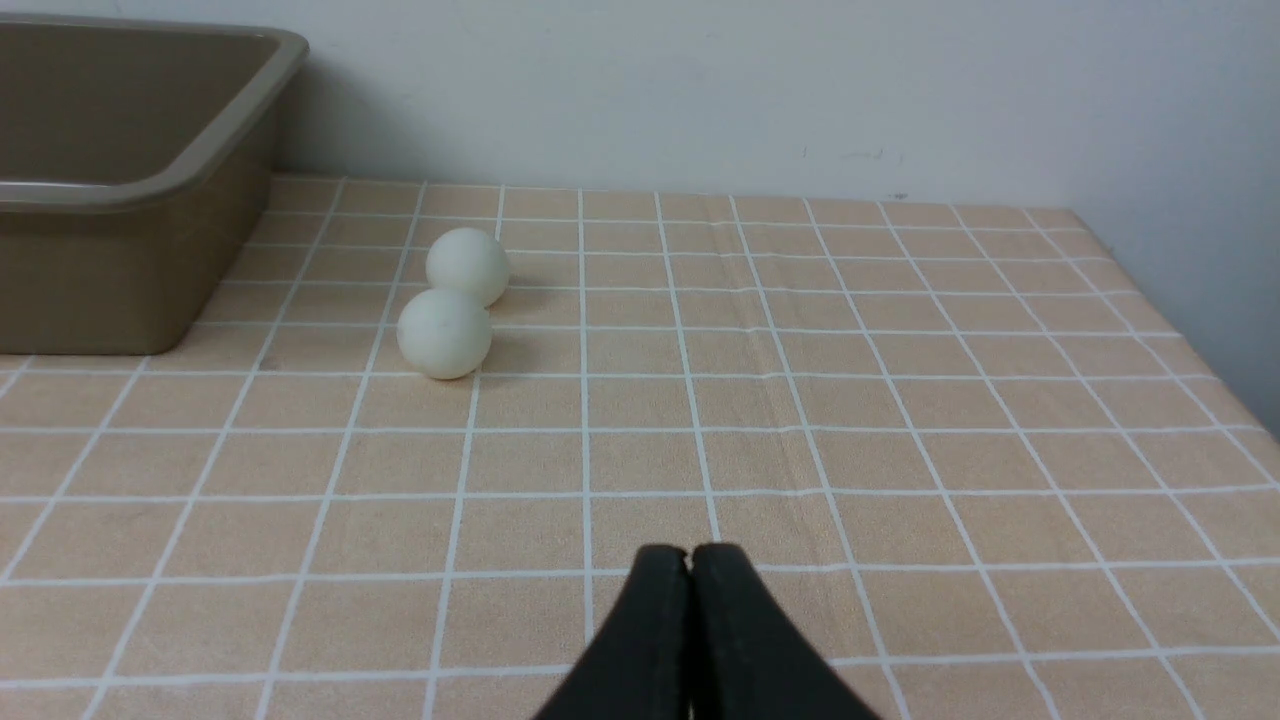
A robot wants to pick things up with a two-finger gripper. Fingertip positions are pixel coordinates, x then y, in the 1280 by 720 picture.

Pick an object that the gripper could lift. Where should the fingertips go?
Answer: [[363, 368], [528, 364]]

